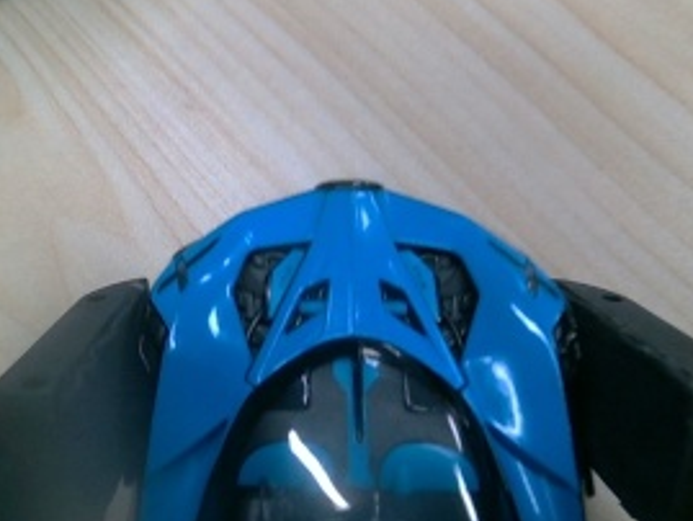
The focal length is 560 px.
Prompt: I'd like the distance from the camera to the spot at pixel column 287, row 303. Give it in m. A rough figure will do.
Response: 0.08

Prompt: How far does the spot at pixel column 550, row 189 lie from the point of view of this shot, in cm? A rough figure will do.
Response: 12

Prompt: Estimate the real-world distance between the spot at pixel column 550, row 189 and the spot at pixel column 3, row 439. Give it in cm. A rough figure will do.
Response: 11

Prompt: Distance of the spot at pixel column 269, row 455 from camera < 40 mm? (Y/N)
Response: N

